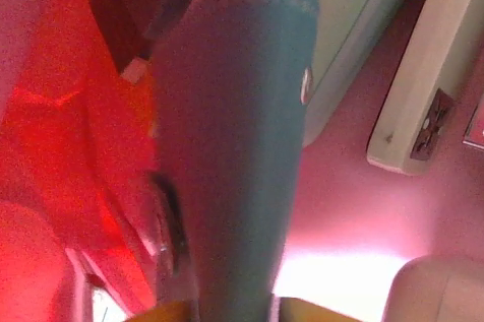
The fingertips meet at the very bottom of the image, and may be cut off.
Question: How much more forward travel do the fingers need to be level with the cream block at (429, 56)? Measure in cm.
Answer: 5.4 centimeters

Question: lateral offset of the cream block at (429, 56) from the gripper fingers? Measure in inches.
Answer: right: 2.3 inches

